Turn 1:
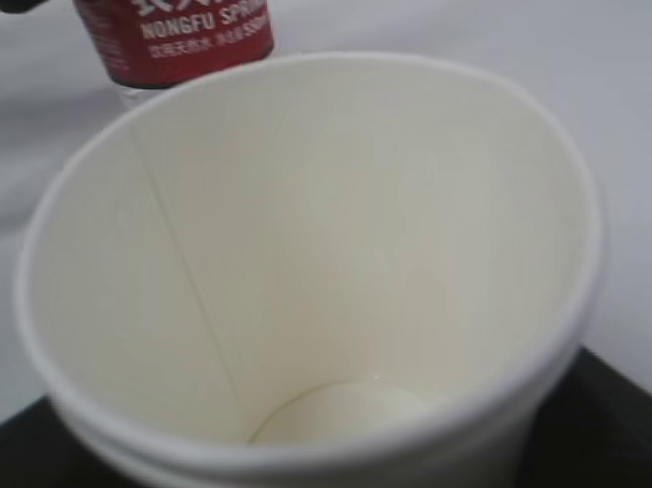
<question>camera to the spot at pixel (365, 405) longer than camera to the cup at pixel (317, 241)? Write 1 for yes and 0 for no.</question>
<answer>1</answer>
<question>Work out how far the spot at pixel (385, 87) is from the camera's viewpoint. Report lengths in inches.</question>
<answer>4.3 inches</answer>
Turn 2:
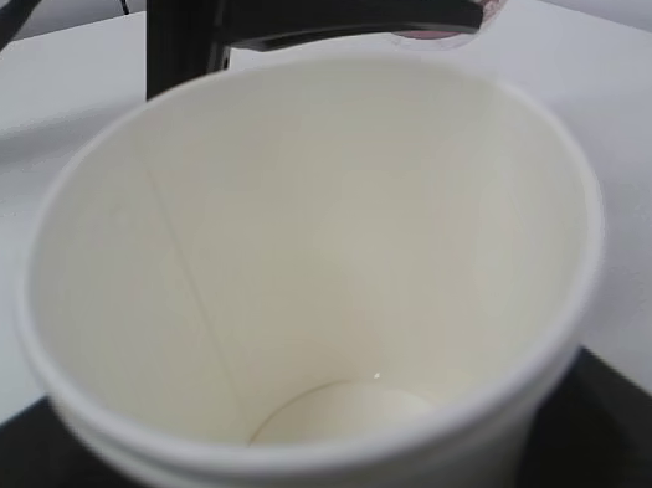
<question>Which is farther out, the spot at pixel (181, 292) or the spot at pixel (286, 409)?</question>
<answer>The spot at pixel (286, 409)</answer>
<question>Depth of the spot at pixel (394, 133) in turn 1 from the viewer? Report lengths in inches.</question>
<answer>4.4 inches</answer>
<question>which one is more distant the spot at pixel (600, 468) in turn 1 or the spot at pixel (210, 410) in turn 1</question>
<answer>The spot at pixel (210, 410) in turn 1</answer>
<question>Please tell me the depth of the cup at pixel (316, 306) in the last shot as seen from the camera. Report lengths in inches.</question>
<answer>5.5 inches</answer>
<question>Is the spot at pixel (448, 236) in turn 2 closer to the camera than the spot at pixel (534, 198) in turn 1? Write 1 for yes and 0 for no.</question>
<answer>0</answer>
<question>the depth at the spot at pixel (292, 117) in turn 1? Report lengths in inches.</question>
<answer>4.5 inches</answer>
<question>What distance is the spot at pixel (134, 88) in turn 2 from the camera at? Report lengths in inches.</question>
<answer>19.9 inches</answer>
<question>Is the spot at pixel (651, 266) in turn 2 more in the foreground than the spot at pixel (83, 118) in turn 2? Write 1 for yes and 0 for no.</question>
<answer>1</answer>
